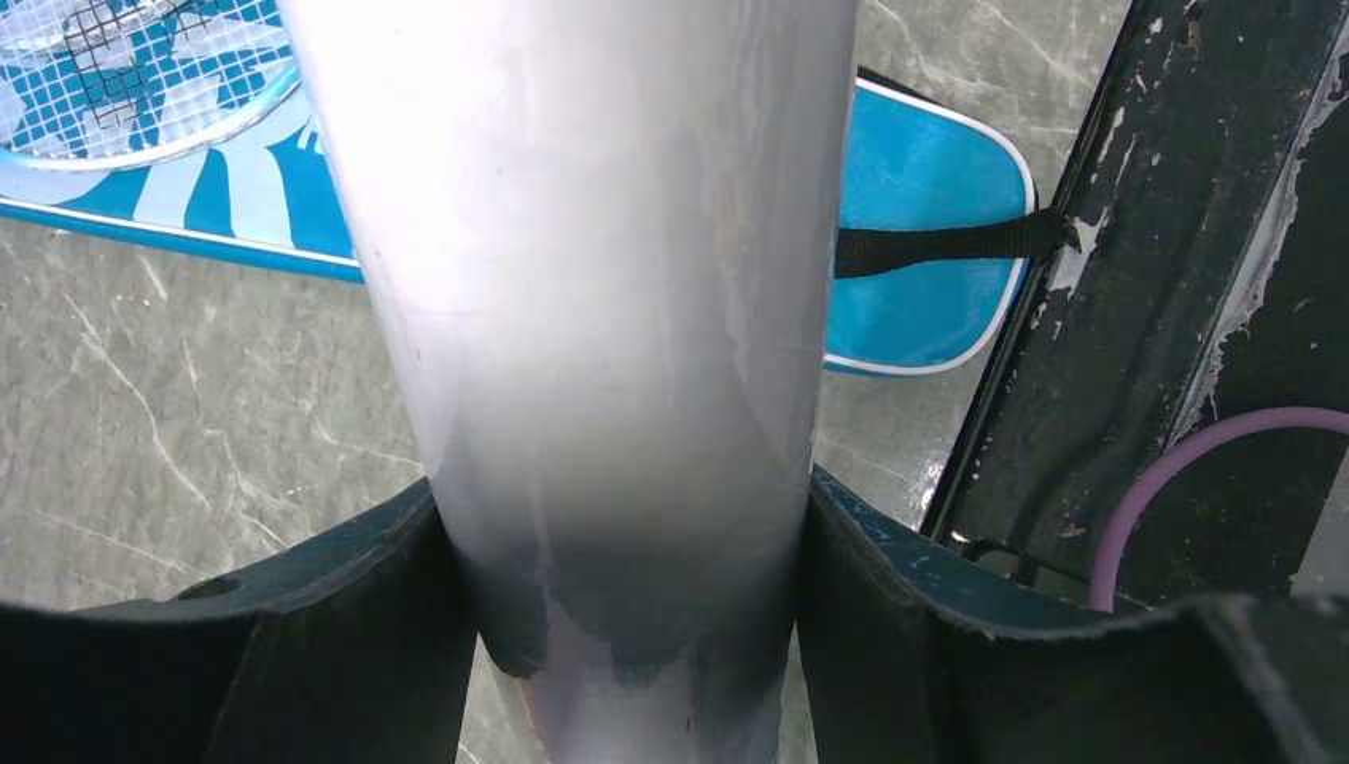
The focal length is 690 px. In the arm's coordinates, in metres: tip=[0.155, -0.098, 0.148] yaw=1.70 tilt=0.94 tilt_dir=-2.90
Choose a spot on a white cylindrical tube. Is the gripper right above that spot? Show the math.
White cylindrical tube: pixel (583, 150)
Where the gripper would land: (644, 466)
Gap right in the image ≈ 0.013 m (measured parallel to the ground, though from here the point appears left of the landing spot)
Gap up in the image ≈ 0.035 m
Image right, in the arm's axes = (cos(yaw), sin(yaw)) = (cos(1.70), sin(1.70)) = (-0.129, 0.992)
Image up, in the arm's axes = (-sin(yaw), cos(yaw)) = (-0.992, -0.129)
Move = gap right × image right + gap up × image up = 0.013 × (-0.129, 0.992) + 0.035 × (-0.992, -0.129) = (-0.036, 0.008) m
Goal = tip + move = (0.155, -0.098) + (-0.036, 0.008) = (0.119, -0.090) m
Distance to move = √((-0.036)² + 0.008²) = 0.037 m
Lined up (within 0.02 m)? 0.037 ≥ 0.02, so no
